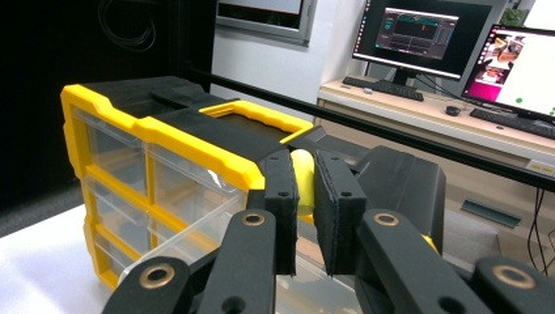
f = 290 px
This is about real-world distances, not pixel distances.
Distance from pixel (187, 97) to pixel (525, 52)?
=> 157.9 cm.
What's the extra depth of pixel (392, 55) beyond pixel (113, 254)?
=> 119.7 cm.
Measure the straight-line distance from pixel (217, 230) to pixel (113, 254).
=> 27.0 cm.
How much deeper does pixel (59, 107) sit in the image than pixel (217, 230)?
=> 95.4 cm.
